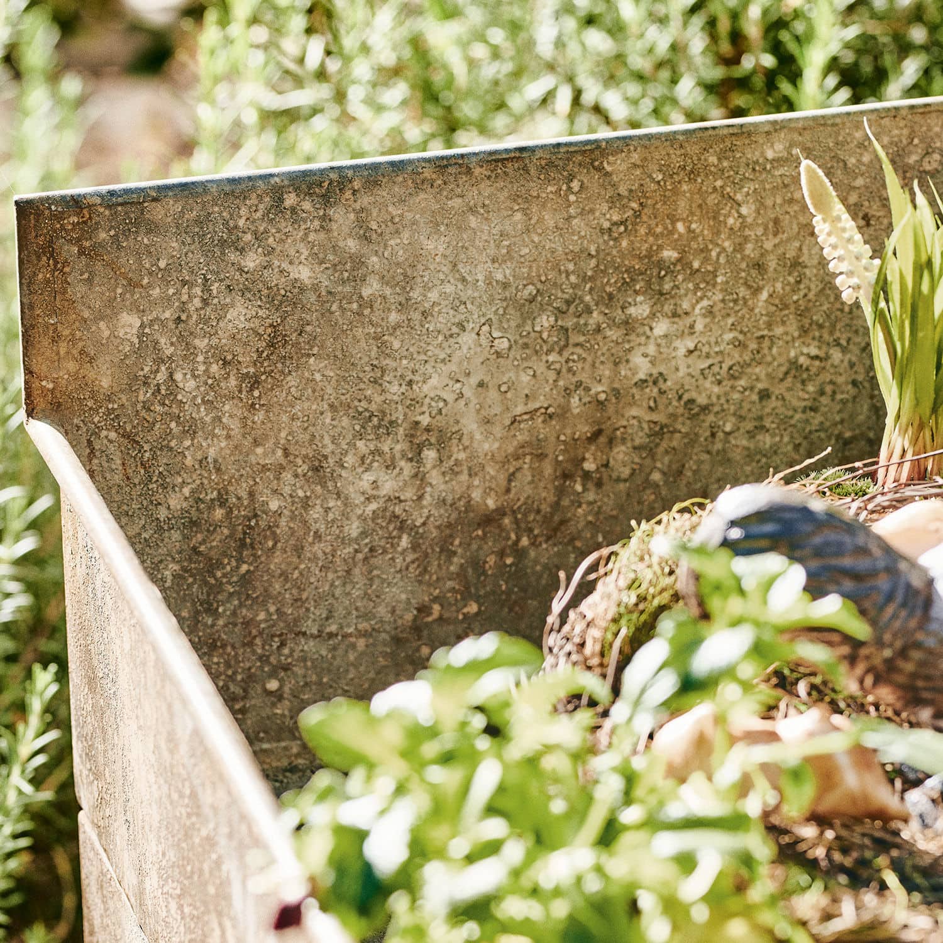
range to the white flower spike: 562 mm
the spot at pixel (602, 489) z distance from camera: 643 mm
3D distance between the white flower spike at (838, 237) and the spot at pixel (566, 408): 121 mm
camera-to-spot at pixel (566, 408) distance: 630 mm
